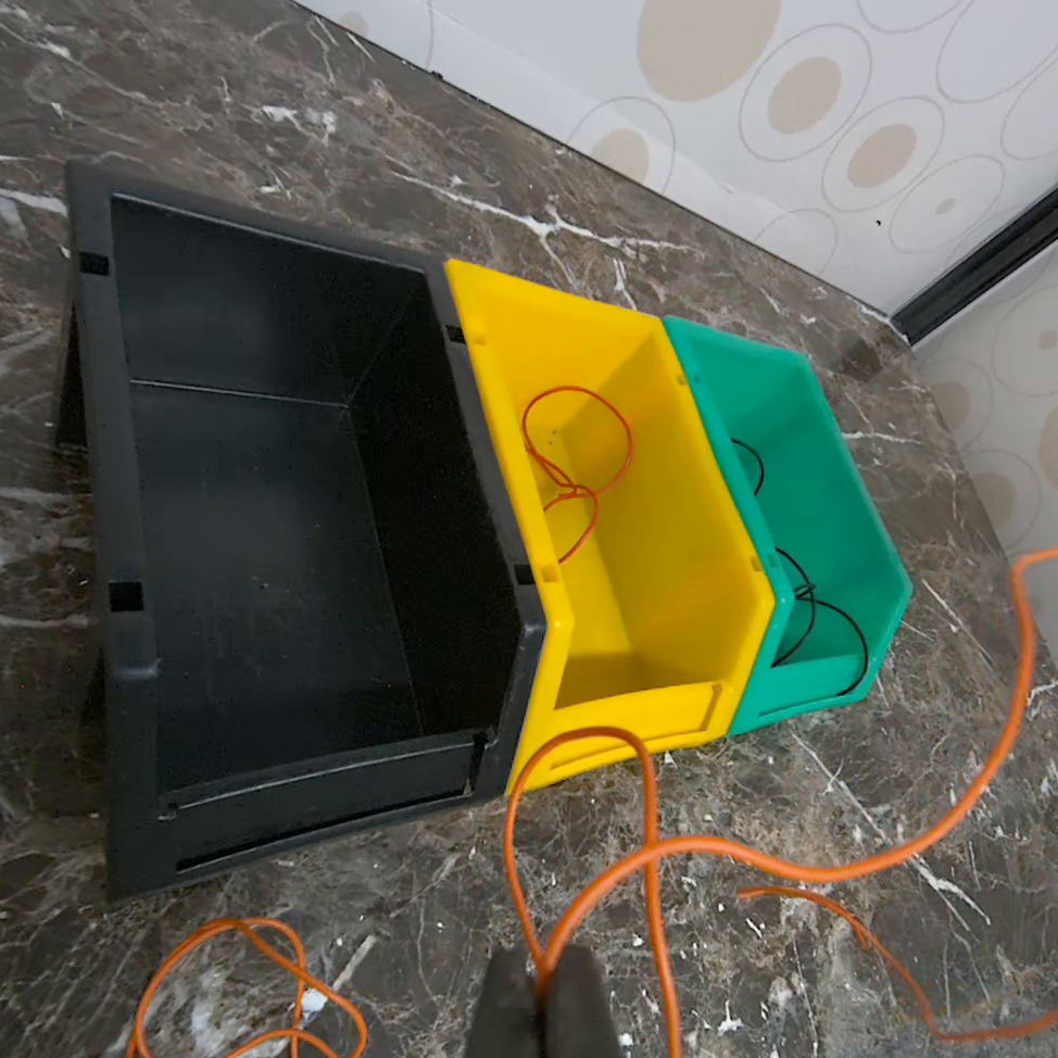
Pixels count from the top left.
Cutting the print down the middle and keeping only the right piece, would you still have most of the black bin at pixel <318, 600>?
no

Sweeping your eyes across from the right edge, would the black bin at pixel <318, 600> be seen before or after the midpoint?
after

Where should a highlight box go to cover the green plastic bin at pixel <810, 518>, right or left?
right

